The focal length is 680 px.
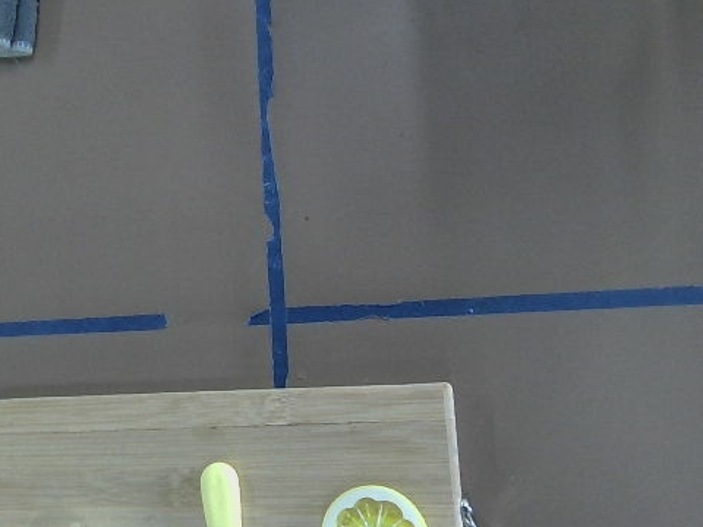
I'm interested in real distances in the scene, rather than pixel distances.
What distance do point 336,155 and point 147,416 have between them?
193mm

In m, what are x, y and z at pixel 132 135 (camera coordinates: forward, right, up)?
(0.426, -0.139, 0.082)

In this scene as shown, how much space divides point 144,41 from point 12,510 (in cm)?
30.7

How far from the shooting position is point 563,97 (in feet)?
1.250

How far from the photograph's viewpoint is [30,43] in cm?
43.3

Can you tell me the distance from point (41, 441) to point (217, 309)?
13.8cm

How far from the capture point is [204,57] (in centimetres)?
41.9

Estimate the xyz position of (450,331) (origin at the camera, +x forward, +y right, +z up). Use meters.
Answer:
(0.388, 0.056, -0.039)

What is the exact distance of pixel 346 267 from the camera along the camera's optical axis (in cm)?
40.0

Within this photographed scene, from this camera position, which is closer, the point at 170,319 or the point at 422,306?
the point at 422,306

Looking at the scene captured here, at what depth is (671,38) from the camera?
0.372 metres

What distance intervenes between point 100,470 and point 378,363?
0.182 metres

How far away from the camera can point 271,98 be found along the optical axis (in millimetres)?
410

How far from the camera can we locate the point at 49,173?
0.436 m

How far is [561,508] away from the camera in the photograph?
37.5 cm

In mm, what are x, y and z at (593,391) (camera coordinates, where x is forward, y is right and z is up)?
(374, 132, -70)

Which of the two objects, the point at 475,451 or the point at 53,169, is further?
the point at 53,169

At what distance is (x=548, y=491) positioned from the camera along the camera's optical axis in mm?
376

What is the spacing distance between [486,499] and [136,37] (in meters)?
0.352

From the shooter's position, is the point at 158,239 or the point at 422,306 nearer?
the point at 422,306

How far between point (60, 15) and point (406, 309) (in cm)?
29.5
